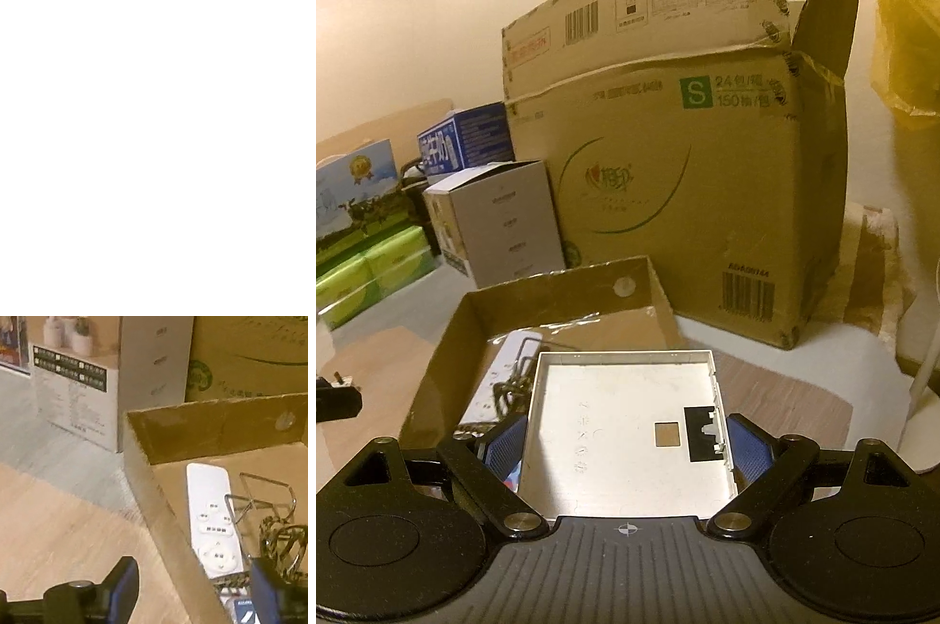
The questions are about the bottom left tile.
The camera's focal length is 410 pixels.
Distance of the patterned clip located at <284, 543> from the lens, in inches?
roughly 11.7 in
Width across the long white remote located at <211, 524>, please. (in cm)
roughly 3.4 cm
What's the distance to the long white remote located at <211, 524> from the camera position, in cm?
roughly 32.1 cm
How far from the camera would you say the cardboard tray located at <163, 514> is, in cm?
roughly 27.7 cm
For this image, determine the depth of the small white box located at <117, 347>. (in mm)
roughly 351 mm
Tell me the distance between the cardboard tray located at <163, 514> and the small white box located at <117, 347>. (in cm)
roughly 16.2 cm
